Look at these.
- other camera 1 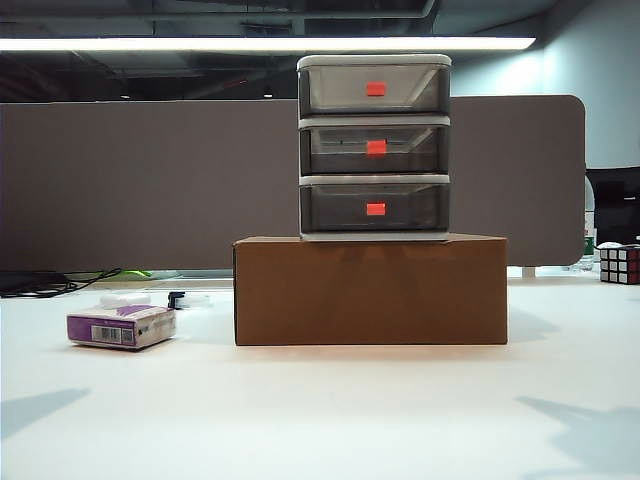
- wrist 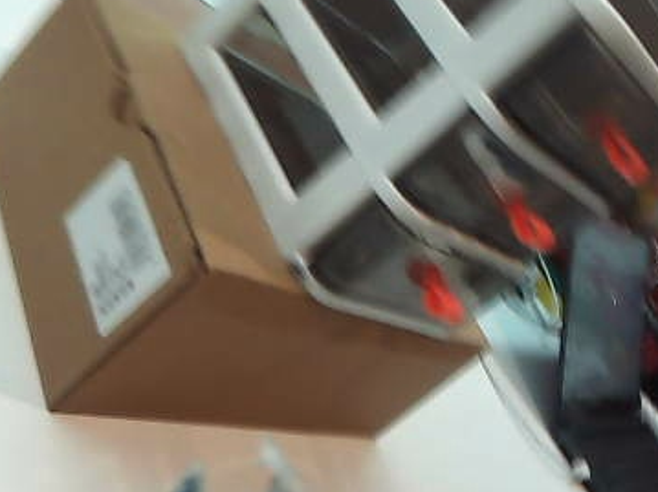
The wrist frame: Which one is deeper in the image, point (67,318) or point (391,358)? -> point (391,358)
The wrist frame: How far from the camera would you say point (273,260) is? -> 13.3 inches
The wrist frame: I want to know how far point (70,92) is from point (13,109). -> 1.6 inches
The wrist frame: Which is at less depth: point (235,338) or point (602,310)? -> point (235,338)
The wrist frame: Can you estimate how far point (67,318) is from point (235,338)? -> 2.6 inches
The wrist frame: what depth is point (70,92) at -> 14.2 inches
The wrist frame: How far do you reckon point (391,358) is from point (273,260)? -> 4.7 inches
